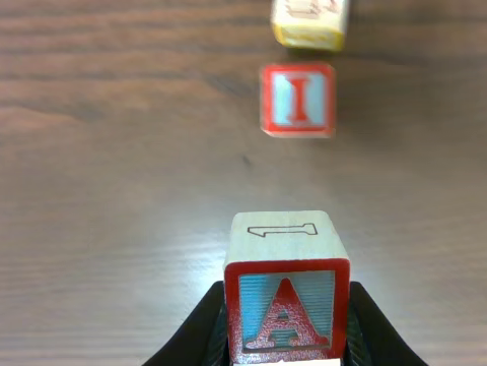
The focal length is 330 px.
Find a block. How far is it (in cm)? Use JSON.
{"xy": [287, 262], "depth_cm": 7.5}
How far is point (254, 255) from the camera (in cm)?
7.8
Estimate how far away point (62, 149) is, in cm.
18.5
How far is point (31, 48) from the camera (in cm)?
18.0
